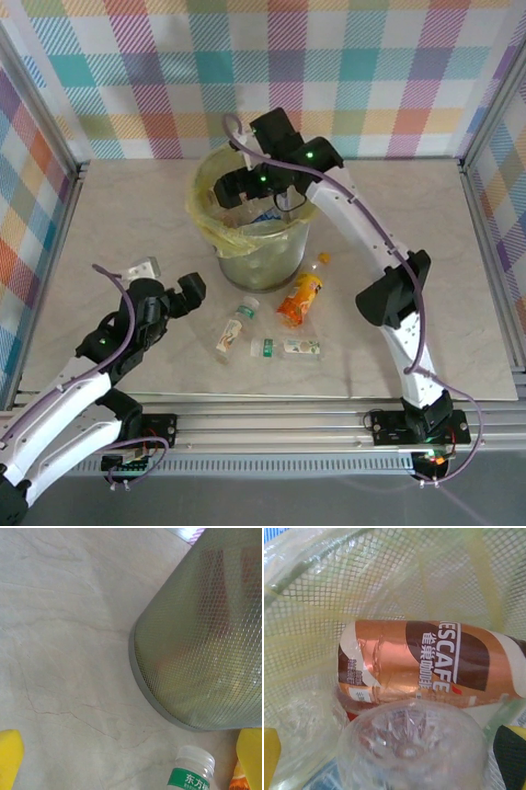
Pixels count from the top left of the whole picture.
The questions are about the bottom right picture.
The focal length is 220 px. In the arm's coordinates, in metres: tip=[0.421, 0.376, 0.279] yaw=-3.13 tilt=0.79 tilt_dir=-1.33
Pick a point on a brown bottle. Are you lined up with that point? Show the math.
Brown bottle: at (419, 668)
Where the gripper would land if it went straight down: (398, 735)
Error right in the picture ≈ 0.013 m
Error up in the picture ≈ 0.036 m
Picture right, in the arm's axes = (cos(yaw), sin(yaw)) = (cos(-3.13), sin(-3.13)) = (-1.000, -0.012)
Picture up, in the arm's axes = (-sin(yaw), cos(yaw)) = (0.012, -1.000)
Move = error right × picture right + error up × picture up = 0.013 × (-1.000, -0.012) + 0.036 × (0.012, -1.000) = (-0.013, -0.036) m
Goal = tip + move = (0.421, 0.376) + (-0.013, -0.036) = (0.408, 0.340) m
Distance to move = √((-0.013)² + (-0.036)²) = 0.038 m
Lined up (within 0.02 m)? 0.038 ≥ 0.02, so no
